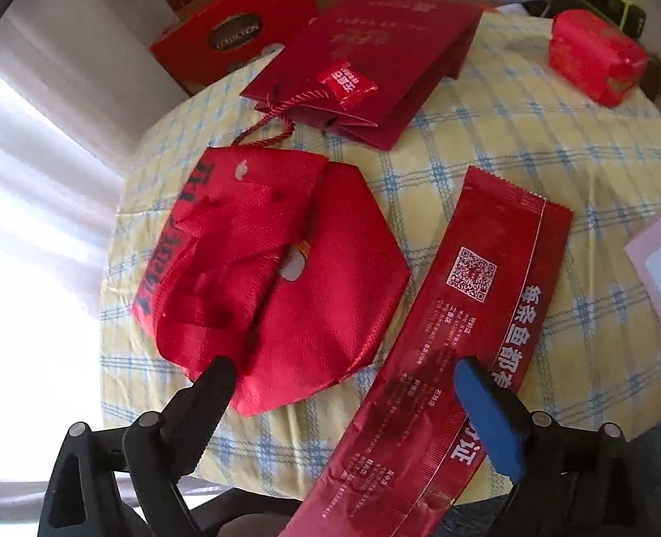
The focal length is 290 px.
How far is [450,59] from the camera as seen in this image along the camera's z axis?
0.515 ft

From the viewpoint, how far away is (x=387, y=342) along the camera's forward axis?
134 millimetres

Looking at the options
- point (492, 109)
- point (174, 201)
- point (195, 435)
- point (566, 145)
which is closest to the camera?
point (195, 435)

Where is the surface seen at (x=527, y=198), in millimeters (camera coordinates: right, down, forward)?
(104, -39, 125)

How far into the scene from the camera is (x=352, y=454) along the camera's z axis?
0.377 feet

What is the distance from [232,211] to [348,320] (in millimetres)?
94

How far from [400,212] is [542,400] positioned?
0.124m

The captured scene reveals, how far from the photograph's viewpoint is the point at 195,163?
231 mm

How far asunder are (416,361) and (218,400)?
8.5cm

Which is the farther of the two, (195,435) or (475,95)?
(475,95)

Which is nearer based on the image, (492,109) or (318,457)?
(318,457)

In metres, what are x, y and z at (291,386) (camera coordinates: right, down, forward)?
(-0.020, 0.059, 0.135)

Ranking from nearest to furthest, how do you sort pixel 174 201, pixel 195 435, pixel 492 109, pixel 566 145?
pixel 195 435 → pixel 566 145 → pixel 492 109 → pixel 174 201

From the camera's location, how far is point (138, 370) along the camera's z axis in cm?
18.7

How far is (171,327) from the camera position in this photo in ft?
0.465

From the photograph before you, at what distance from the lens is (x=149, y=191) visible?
0.252 meters

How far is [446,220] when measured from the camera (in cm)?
14.3

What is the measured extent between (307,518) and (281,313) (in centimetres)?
11.5

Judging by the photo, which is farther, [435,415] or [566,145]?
[566,145]

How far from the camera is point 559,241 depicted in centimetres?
11.3

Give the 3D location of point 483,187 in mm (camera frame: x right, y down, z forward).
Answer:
(81, -44, 135)

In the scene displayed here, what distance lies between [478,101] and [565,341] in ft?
0.544

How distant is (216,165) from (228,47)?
440 millimetres
